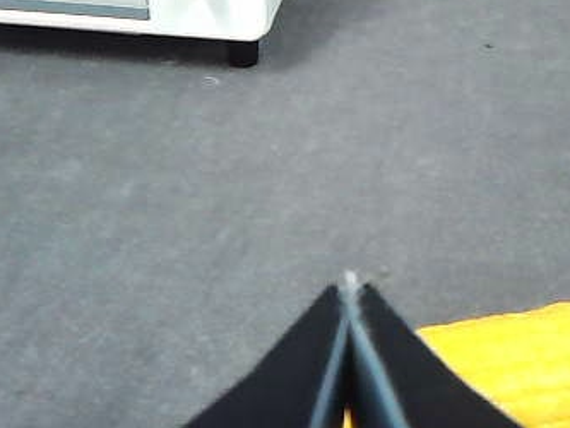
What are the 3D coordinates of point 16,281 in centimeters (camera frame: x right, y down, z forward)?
(-10.2, 2.5, 30.9)

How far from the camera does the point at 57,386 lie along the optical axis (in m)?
0.270

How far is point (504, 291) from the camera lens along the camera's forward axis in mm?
302

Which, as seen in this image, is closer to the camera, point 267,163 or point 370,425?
point 370,425

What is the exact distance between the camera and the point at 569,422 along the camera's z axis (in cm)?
22.0

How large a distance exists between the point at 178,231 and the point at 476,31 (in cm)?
26.5

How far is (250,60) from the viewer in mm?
445

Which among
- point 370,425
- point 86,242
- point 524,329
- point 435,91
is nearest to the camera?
point 370,425

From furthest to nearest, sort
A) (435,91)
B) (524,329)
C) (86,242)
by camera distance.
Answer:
(435,91) > (86,242) > (524,329)

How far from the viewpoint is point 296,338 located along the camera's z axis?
10.8 centimetres

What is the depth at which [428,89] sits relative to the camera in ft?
1.404

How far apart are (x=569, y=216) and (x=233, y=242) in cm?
15.0

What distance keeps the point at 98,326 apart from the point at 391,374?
0.693 ft

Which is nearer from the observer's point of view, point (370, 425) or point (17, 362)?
point (370, 425)

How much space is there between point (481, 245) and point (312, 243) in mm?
72

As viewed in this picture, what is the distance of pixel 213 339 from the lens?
0.936 ft

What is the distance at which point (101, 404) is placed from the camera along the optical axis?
0.264m

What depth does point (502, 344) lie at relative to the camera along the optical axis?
9.07 inches

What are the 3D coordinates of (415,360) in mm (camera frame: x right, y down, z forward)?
(17, 19, 100)

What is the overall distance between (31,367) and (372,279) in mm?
127

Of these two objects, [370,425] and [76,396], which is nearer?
[370,425]

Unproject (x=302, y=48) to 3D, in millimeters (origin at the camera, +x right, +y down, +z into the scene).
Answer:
(10, -101, 467)

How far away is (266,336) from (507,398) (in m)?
0.097
